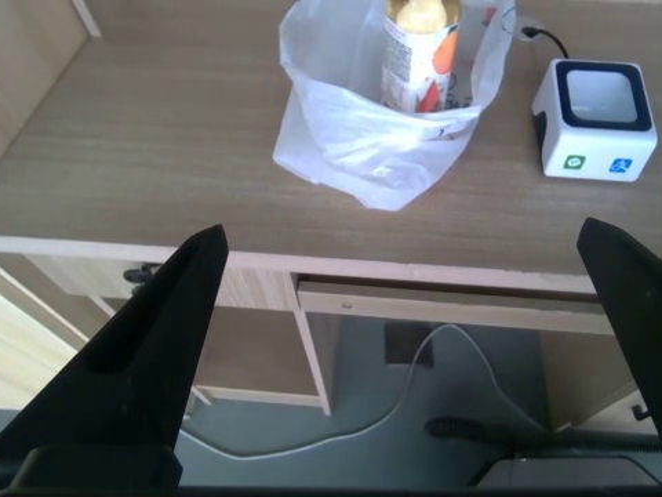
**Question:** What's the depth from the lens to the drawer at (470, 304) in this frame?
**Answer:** Around 46.4 centimeters

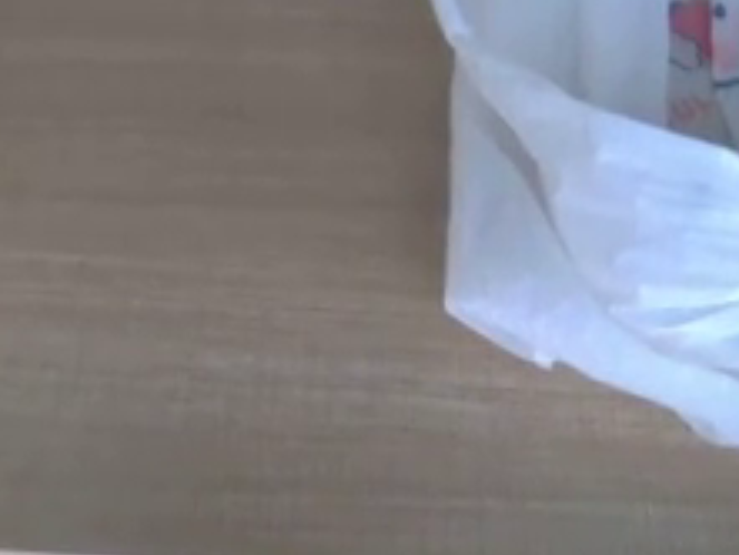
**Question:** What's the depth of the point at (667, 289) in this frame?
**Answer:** Around 35.8 centimeters

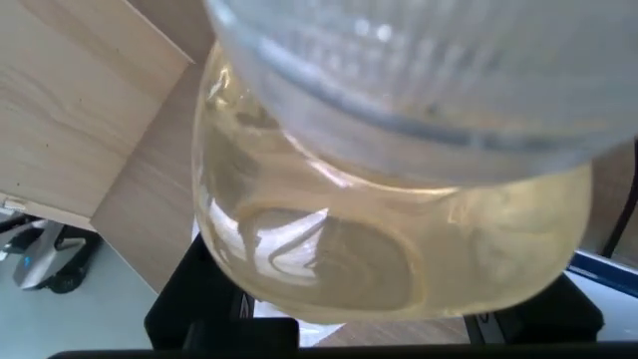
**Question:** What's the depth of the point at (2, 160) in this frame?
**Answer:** Around 44.0 centimeters

